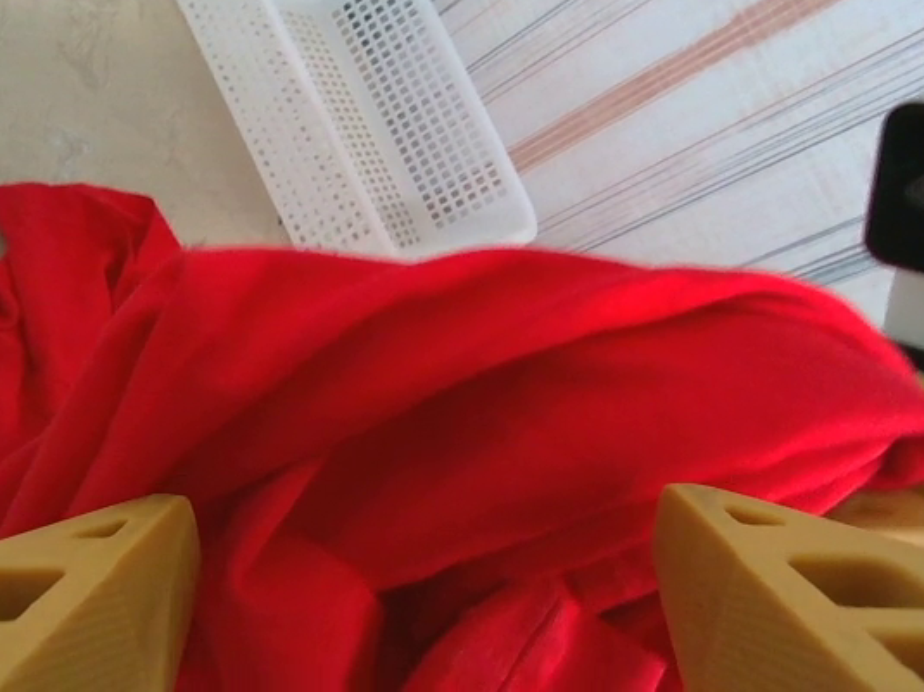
Prompt: find the forward offset of the red cloth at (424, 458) from the fingertips along the gripper's axis
Report lengths in cm.
Response: 1.2

